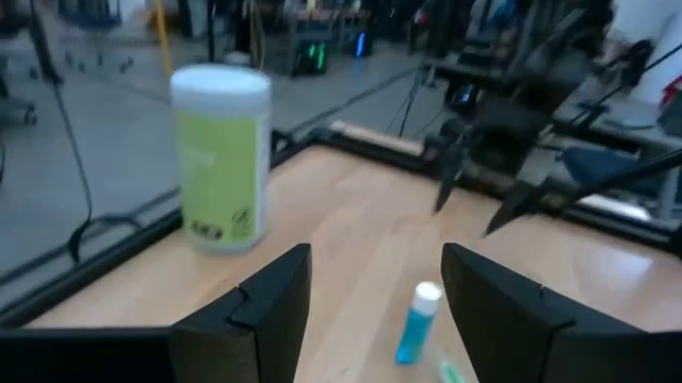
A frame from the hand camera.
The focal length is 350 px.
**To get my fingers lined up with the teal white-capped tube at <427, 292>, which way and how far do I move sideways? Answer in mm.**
66mm to the right

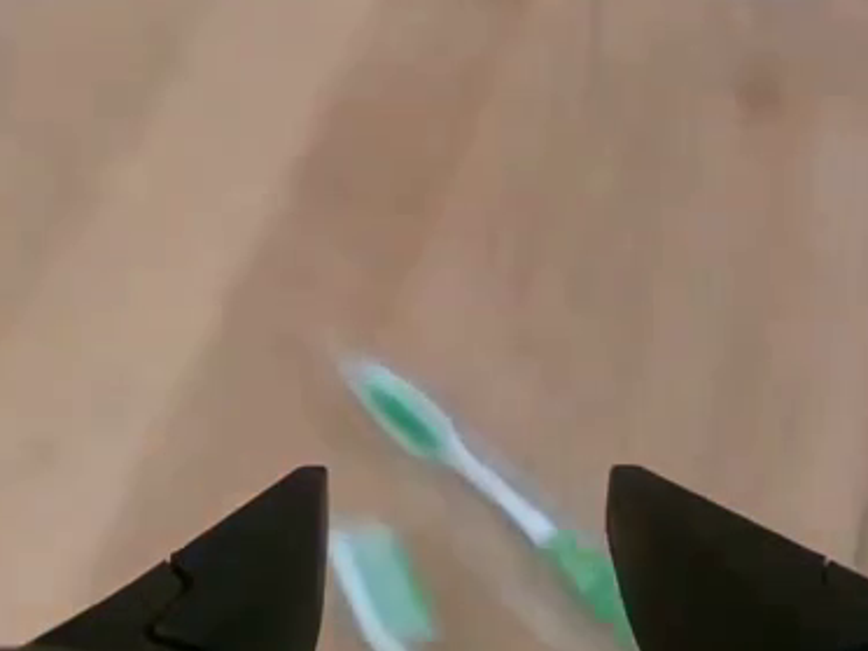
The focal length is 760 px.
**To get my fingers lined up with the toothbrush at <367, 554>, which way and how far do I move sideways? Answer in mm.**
18mm to the left

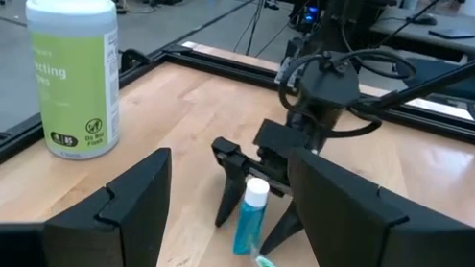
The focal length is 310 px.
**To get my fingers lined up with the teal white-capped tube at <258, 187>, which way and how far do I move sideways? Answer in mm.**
47mm to the right

